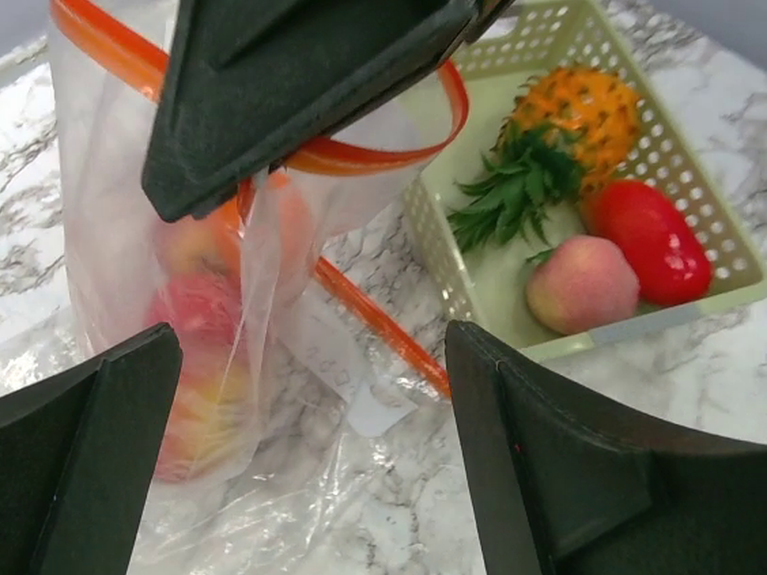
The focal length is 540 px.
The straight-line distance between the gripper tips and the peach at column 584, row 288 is 28cm.
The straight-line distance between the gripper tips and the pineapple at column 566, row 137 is 31cm.
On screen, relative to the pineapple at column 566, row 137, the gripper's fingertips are lower.
